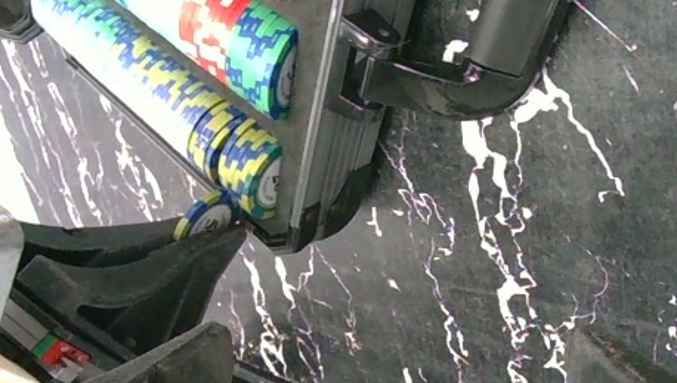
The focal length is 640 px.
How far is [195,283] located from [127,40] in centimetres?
12.0

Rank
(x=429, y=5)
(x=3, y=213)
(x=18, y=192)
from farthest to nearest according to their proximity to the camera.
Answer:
(x=18, y=192) > (x=429, y=5) > (x=3, y=213)

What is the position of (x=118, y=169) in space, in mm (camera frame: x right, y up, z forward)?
(-167, 15, 527)

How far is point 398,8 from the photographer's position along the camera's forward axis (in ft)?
0.807

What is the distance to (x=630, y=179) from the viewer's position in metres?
0.219

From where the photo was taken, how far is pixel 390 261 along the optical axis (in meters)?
0.328

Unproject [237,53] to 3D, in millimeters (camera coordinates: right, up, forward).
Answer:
(-36, 50, 251)

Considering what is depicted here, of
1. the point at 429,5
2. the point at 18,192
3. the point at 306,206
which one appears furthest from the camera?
the point at 18,192

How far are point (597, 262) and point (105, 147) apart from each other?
1.337ft

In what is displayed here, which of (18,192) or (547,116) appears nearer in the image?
(547,116)

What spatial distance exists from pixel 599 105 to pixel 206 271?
17.8 centimetres

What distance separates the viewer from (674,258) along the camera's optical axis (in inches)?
8.43

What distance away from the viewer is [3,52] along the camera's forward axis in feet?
2.011

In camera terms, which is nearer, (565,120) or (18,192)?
(565,120)

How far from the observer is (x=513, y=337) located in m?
0.282

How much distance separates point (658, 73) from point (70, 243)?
8.33 inches

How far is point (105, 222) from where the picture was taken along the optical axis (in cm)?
58.5

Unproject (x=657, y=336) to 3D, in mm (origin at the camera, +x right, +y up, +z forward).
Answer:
(122, -55, 228)

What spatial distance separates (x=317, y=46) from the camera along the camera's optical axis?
0.241m

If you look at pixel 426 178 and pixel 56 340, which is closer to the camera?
pixel 56 340

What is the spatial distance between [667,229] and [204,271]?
19.2cm

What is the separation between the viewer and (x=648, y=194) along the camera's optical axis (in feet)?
0.706

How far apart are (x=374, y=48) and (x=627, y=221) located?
11.0 centimetres
